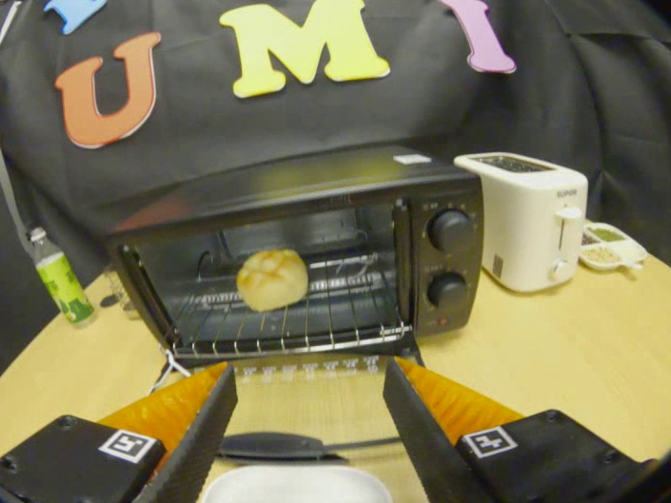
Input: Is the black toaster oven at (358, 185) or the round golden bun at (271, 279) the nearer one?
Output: the black toaster oven
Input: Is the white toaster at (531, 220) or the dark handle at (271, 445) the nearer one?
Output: the dark handle
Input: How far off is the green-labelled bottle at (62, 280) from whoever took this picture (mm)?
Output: approximately 390mm
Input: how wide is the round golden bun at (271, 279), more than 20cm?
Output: no
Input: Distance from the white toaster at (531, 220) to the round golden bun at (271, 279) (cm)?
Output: approximately 27.6cm
